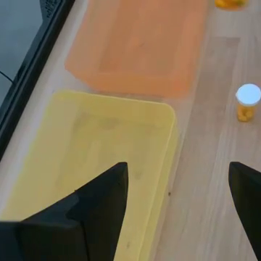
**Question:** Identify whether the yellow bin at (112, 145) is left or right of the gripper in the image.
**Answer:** left

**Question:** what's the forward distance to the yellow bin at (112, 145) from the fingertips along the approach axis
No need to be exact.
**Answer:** 9 in

